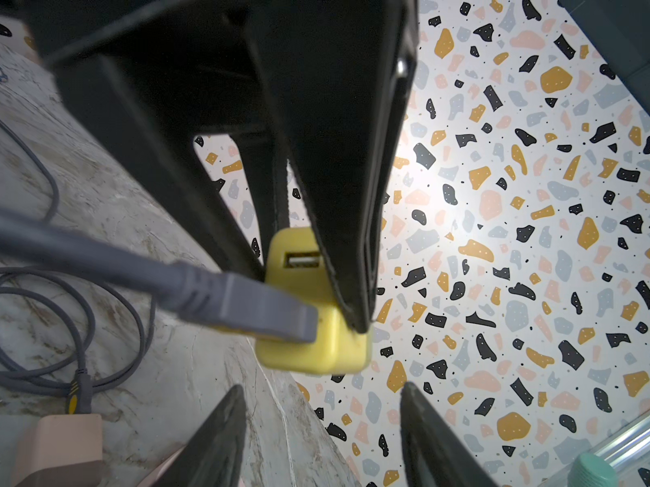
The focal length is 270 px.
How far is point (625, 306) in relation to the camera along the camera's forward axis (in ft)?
1.908

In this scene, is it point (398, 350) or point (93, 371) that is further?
point (398, 350)

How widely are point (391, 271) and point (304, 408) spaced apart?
1.068 feet

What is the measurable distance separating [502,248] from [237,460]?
0.673 meters

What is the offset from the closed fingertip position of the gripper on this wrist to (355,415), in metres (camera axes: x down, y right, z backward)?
(0.310, 0.068, -0.520)

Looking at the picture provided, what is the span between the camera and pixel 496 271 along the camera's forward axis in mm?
607

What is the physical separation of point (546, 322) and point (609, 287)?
0.483 ft

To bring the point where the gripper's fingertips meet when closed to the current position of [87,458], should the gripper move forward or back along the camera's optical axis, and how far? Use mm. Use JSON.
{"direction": "forward", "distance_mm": 92}

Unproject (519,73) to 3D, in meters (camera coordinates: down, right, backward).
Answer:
(-0.358, 0.439, -0.614)

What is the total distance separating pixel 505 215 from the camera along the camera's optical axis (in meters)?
0.608

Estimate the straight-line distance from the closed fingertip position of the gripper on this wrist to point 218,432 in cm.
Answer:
3.7

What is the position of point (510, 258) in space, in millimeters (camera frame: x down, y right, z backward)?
(30, 409, -606)

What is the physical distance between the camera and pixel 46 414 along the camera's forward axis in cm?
20.5

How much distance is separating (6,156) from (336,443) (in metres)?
0.709

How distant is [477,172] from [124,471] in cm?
71.8

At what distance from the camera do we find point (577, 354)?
23.03 inches

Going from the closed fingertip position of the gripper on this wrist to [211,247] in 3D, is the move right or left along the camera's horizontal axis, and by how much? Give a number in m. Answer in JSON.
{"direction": "left", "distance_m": 0.029}

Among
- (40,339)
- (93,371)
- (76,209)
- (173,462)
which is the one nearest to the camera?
(173,462)

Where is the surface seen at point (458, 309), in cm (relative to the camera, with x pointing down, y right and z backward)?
(13.5, 29.6, -60.9)

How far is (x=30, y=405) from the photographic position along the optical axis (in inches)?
7.88

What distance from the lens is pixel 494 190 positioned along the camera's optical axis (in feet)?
2.006

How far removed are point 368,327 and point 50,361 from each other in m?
0.291

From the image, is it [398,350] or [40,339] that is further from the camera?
[398,350]

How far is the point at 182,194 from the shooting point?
0.199ft

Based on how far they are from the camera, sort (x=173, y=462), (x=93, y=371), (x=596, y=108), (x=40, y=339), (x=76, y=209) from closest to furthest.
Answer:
1. (x=173, y=462)
2. (x=40, y=339)
3. (x=93, y=371)
4. (x=76, y=209)
5. (x=596, y=108)

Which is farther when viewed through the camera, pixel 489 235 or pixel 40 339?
pixel 489 235

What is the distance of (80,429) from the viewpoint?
0.639ft
